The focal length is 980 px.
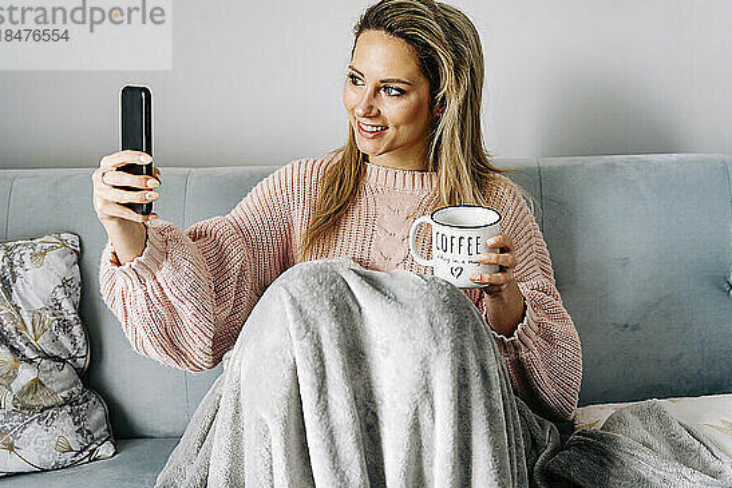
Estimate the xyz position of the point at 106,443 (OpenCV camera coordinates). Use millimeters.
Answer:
(-436, 334, 1654)

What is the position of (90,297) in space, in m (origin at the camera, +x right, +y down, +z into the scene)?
(-0.48, 0.09, 1.72)

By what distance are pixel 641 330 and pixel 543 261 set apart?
0.27m

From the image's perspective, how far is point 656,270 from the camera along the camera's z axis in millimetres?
1772

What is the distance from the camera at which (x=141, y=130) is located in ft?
4.21

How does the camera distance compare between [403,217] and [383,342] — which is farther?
[403,217]

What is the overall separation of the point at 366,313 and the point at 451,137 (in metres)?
0.56

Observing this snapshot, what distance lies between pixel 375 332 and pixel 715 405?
28.7 inches

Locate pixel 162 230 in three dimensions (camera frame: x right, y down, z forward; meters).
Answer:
(-0.29, -0.02, 1.39)

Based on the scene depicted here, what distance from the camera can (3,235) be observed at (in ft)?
5.68

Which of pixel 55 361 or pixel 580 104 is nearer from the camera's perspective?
pixel 55 361

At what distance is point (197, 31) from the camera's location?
6.38 ft

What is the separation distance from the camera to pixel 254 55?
196 cm

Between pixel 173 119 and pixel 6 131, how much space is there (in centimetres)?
33

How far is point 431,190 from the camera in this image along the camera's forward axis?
1622 mm

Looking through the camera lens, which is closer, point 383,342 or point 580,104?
point 383,342

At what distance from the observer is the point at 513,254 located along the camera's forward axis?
1.30 meters

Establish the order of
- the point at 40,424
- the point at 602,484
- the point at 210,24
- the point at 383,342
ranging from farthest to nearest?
the point at 210,24
the point at 40,424
the point at 602,484
the point at 383,342

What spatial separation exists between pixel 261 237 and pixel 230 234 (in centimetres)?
6

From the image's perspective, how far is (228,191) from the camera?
5.78 feet

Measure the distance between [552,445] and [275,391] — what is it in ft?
1.63

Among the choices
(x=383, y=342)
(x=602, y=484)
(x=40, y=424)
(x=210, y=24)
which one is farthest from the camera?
(x=210, y=24)

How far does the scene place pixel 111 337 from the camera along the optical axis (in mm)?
1719
